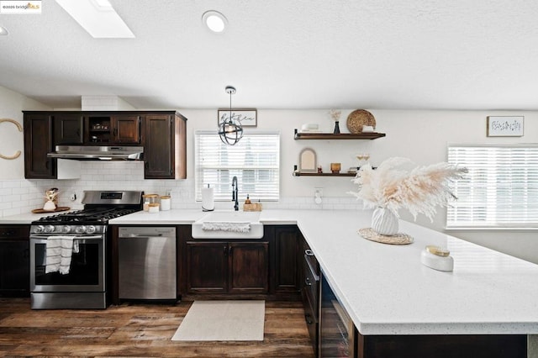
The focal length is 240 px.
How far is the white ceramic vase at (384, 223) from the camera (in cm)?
174.8
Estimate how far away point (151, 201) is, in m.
3.293
